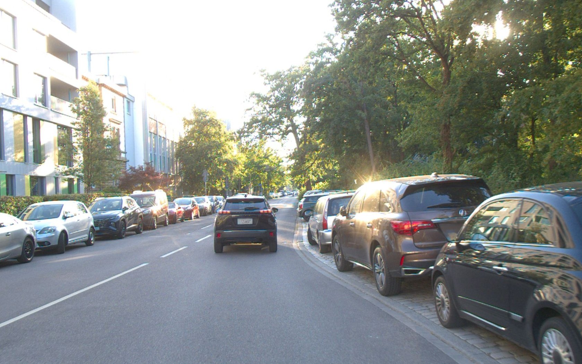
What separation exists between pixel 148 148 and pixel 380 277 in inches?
2346

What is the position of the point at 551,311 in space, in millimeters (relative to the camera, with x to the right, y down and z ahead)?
(1994, 943, 4266)

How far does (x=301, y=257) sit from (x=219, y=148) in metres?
60.3

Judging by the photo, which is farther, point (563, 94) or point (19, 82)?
point (19, 82)

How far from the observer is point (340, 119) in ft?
100

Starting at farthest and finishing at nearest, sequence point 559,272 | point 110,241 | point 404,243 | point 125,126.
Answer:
point 125,126
point 110,241
point 404,243
point 559,272

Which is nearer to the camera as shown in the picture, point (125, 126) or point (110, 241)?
point (110, 241)

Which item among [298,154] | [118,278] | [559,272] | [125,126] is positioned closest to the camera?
[559,272]

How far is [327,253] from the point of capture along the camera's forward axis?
14299 millimetres

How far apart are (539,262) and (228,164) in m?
70.9

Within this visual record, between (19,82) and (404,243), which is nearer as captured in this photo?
(404,243)

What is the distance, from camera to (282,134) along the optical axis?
77.2 metres

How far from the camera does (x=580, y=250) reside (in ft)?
13.5

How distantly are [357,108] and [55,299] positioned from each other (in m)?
24.8

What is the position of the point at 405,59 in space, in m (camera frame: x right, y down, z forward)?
(3.63, -3.70, 17.76)

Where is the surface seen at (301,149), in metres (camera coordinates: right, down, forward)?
(1.47, -4.34, 77.56)

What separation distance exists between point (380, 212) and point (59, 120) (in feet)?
124

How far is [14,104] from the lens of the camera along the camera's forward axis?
34.9 meters

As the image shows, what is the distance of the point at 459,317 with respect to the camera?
598 cm

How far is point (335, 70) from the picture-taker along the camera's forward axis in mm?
16848

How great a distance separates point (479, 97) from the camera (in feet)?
49.9

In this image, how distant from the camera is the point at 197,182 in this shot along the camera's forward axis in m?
75.5

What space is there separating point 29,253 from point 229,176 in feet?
204
